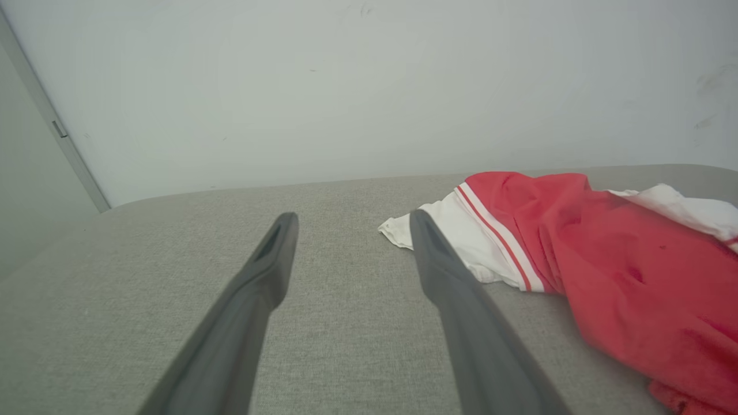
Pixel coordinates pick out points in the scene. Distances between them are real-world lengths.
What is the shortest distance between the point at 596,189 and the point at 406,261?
310mm

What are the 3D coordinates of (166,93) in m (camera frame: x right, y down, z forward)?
(-0.406, -0.216, 0.557)

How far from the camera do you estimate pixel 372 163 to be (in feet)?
2.095

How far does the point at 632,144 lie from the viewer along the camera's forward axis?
2.047 feet

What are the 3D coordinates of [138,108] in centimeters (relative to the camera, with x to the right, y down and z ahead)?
(-47.8, -19.1, 57.1)

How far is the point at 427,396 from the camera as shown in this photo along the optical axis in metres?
0.176

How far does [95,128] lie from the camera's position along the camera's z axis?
23.20 inches

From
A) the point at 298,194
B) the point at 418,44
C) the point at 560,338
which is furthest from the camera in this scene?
the point at 418,44

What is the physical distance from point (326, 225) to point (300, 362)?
16.7 cm

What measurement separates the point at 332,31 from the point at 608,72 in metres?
0.559

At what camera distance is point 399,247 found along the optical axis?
0.295 metres

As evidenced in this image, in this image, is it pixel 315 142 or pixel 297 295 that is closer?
pixel 297 295

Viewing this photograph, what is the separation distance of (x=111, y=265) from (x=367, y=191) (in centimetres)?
32.5

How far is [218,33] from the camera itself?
50.8cm

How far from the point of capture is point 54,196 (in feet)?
1.834

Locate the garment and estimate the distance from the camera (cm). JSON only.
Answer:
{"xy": [605, 260], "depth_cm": 21.3}

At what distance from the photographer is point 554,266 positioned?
213mm

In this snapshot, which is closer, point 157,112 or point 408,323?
point 408,323
